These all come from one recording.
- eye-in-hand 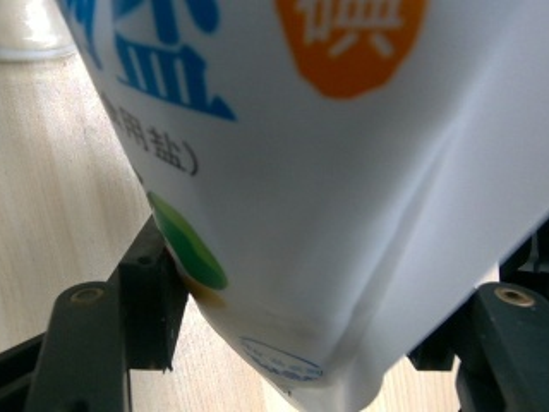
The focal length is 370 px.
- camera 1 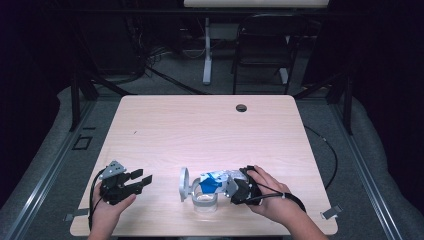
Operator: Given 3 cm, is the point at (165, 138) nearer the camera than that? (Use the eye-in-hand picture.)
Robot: no
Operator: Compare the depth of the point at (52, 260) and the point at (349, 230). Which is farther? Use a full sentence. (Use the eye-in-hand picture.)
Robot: Comparing the point at (52, 260) with the point at (349, 230), the object at greater depth is the point at (52, 260).
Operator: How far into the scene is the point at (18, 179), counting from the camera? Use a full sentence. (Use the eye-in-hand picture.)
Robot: From the look of it, the point at (18, 179) is 13.3 cm from the camera.
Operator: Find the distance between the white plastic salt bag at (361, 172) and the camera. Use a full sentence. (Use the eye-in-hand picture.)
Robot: The white plastic salt bag at (361, 172) lies at roughly 4.7 cm from the camera.
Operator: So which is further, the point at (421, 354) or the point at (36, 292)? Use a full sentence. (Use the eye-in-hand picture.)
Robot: Between the point at (36, 292) and the point at (421, 354), the one that lies farther from the camera is the point at (36, 292).
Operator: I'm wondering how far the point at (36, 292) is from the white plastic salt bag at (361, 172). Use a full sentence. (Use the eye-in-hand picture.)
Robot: The actual distance between the white plastic salt bag at (361, 172) and the point at (36, 292) is close to 14.3 cm.
